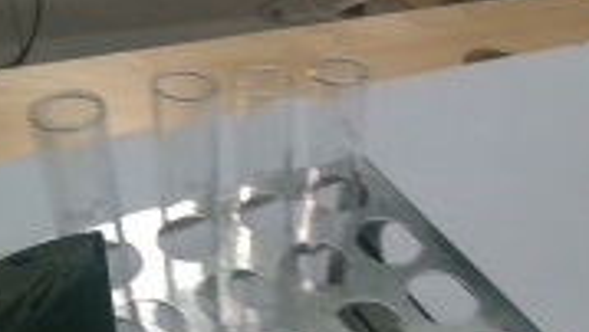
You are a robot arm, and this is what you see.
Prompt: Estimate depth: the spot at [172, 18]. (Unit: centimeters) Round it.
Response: 186 centimeters

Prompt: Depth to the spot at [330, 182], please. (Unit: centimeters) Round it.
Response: 21 centimeters

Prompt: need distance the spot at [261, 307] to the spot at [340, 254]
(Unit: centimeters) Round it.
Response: 3 centimeters

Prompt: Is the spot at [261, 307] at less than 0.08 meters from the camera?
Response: nope

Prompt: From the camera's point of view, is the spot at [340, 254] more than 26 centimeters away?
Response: nope

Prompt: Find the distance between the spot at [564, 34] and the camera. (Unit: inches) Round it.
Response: 21 inches

